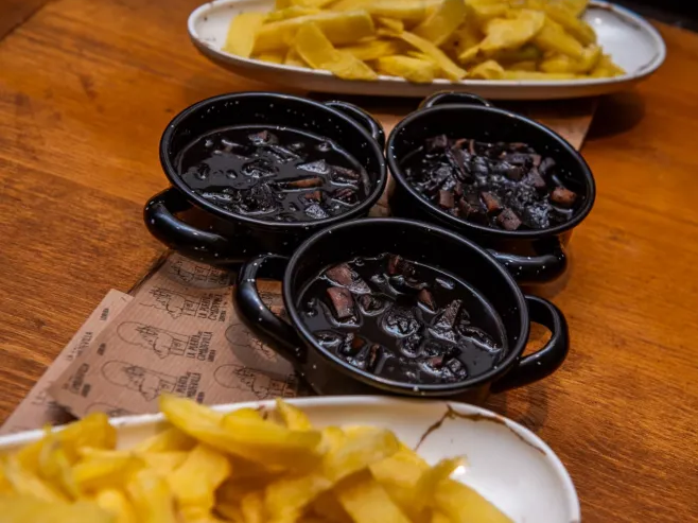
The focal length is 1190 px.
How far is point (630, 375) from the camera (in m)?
0.648
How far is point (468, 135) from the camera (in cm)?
71.5
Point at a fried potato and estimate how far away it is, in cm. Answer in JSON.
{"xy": [242, 434], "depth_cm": 50.0}
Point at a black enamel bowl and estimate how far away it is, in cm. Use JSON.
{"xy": [416, 250], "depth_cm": 60.7}
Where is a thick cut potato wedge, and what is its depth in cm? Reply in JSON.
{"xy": [326, 24], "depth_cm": 74.2}
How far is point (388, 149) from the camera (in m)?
0.658
